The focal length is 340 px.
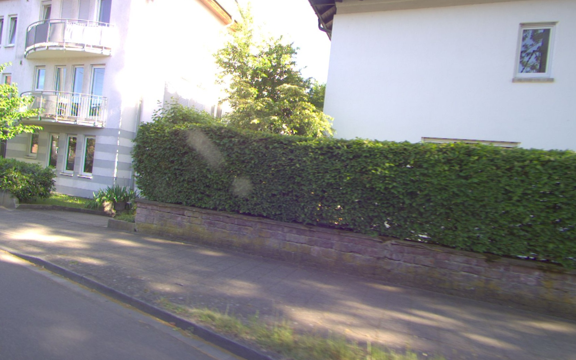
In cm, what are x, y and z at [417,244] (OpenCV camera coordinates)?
(201, 96, 533)

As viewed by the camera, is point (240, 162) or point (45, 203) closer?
point (240, 162)

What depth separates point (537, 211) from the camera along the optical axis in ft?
15.5

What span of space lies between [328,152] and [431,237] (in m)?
2.12

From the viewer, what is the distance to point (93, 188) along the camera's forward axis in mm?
13456

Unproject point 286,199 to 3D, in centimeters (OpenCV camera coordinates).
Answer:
(-3, 34, 611)

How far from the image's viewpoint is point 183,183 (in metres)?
6.88

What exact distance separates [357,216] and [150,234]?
434 centimetres

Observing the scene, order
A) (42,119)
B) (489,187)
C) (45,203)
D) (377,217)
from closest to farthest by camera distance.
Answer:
(489,187)
(377,217)
(45,203)
(42,119)

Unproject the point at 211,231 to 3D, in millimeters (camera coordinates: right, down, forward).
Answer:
(-1504, 961, 6638)

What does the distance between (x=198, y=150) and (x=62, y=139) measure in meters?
10.8

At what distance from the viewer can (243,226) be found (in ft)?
21.0

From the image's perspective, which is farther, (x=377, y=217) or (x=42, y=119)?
(x=42, y=119)

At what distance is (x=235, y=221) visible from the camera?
21.2 feet

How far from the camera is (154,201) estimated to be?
7230mm

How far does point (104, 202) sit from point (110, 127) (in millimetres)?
3299

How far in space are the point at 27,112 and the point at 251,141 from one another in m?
12.0

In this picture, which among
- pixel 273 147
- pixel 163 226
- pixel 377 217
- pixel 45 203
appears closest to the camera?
pixel 377 217

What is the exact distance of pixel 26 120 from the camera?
1403 cm

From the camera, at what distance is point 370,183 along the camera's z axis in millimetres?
5577

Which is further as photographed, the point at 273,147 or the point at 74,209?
the point at 74,209

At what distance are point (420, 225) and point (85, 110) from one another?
45.2ft

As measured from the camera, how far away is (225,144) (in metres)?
6.53
